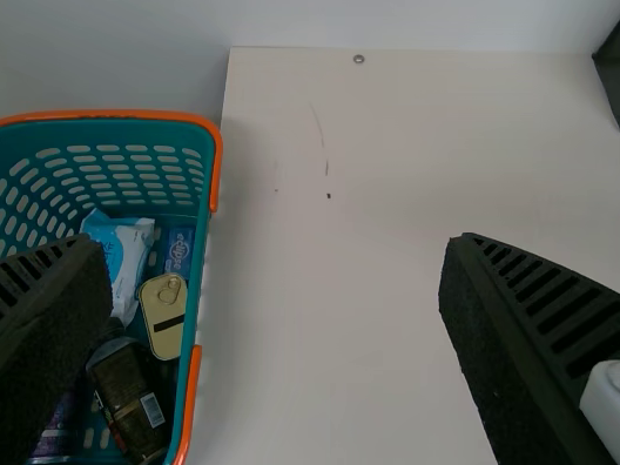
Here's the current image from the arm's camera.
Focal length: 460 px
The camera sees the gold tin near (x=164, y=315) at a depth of 0.54 metres.
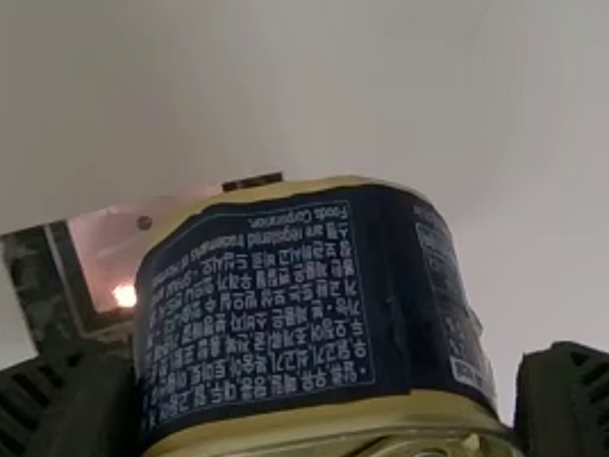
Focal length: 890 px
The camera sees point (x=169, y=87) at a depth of 0.21 metres.
